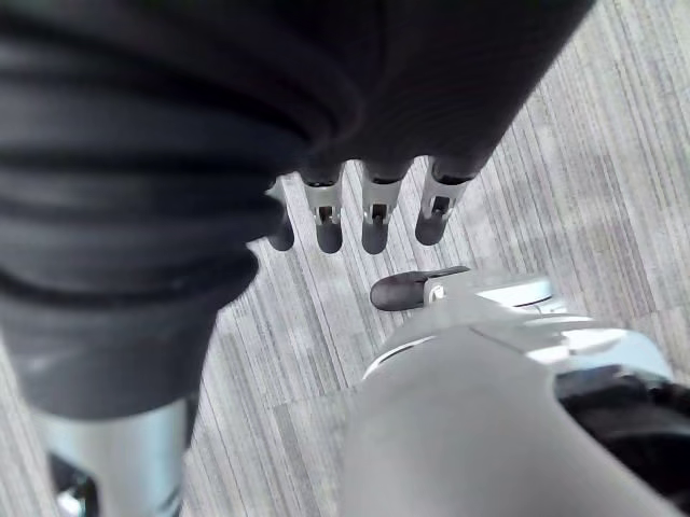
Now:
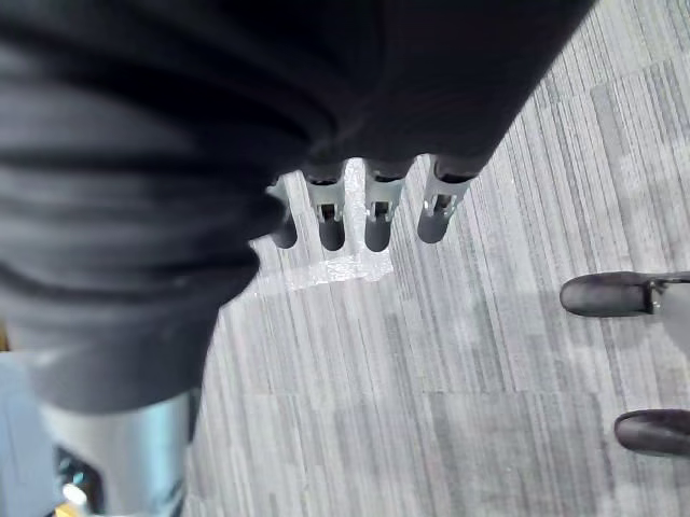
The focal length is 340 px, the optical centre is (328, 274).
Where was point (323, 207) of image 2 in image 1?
on the gripper
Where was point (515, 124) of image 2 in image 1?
hidden
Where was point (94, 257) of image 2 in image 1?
on the gripper
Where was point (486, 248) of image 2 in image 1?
[308, 256]
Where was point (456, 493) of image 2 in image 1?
[310, 501]
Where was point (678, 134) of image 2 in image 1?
hidden
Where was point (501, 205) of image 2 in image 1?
hidden
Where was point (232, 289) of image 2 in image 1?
on the gripper
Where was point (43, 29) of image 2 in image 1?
on the gripper
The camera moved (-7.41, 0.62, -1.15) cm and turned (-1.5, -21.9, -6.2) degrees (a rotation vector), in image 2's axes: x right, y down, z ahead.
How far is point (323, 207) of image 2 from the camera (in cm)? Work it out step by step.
Match in image 1: it moves with the camera, so can't triangulate
Depth by eye ≈ 16.1 cm
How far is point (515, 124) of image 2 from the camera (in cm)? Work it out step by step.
Match in image 1: hidden, so can't triangulate
Depth by eye ≈ 57.3 cm
